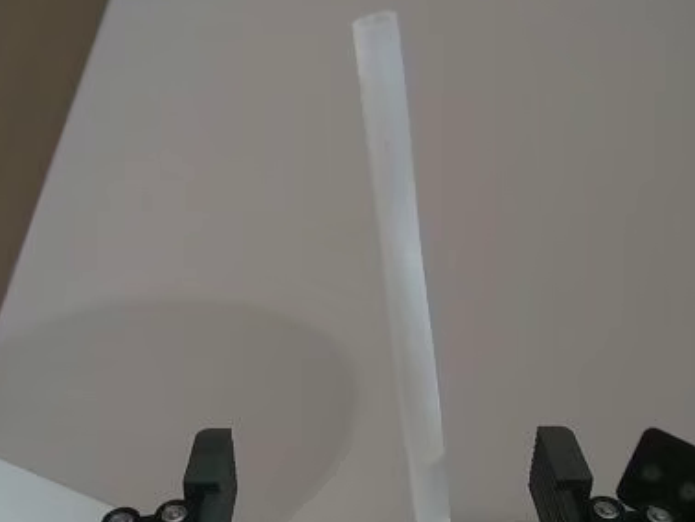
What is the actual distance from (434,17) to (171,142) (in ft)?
0.82

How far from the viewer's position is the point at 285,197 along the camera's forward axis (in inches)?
25.60

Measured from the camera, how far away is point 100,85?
64.9 cm

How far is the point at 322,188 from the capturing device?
64.4cm

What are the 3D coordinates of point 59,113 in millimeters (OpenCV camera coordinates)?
(-250, -128, 638)

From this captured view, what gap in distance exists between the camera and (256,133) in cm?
64.3

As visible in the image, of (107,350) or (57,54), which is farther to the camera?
(107,350)

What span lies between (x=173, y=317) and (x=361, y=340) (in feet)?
0.58

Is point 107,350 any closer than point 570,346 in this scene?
No

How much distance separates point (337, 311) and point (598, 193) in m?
0.25

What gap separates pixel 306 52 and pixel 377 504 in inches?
16.36

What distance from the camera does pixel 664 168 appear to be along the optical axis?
60.1 centimetres

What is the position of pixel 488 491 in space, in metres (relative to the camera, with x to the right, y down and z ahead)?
(0.128, 0.211, 0.646)

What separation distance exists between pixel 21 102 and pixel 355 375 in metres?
0.36

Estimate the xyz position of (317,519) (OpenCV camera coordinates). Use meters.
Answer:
(-0.029, 0.248, 0.681)

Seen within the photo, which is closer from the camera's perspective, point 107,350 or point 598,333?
point 598,333

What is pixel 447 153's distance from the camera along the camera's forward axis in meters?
0.62

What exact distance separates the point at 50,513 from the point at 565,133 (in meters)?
0.56

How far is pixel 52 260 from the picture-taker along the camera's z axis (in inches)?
26.50

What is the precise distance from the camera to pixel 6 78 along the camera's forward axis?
1.779 ft

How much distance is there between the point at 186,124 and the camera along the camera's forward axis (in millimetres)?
648
